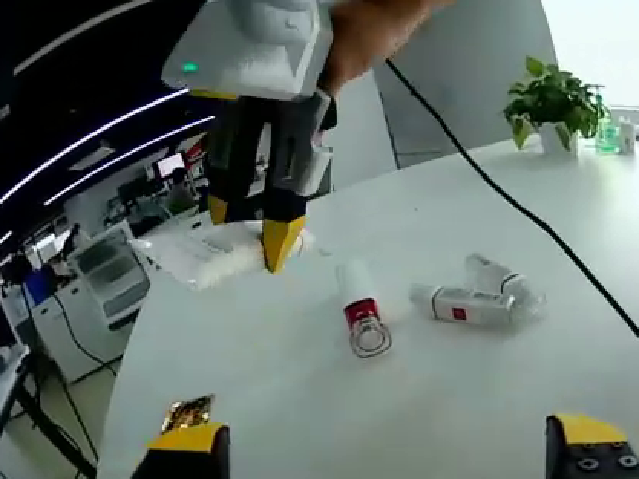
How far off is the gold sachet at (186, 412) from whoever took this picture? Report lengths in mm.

302 millimetres.

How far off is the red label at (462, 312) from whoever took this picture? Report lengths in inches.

11 inches.

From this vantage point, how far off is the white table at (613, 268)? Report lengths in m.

0.27 metres.

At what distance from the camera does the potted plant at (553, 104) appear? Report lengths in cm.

76 centimetres.

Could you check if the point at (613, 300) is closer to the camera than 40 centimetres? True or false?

True.

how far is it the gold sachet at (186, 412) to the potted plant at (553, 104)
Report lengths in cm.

117 centimetres.

